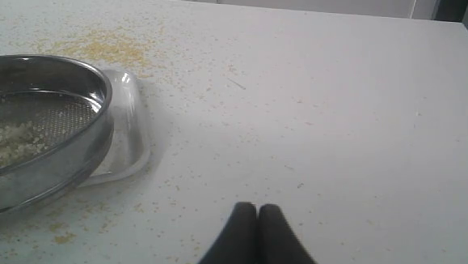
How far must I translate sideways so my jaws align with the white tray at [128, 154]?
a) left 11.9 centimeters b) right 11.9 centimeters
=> a
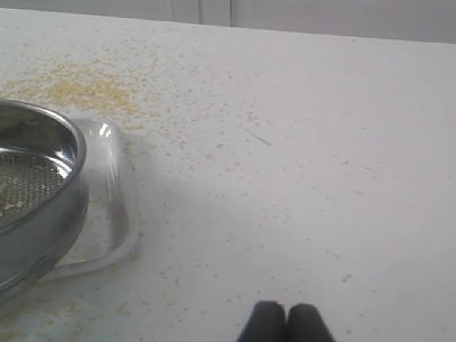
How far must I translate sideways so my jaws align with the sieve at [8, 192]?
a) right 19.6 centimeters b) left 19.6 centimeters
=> b
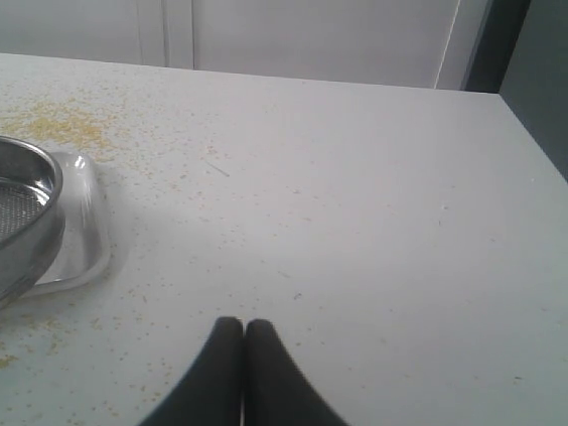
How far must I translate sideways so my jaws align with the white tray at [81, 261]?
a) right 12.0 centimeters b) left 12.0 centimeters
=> b
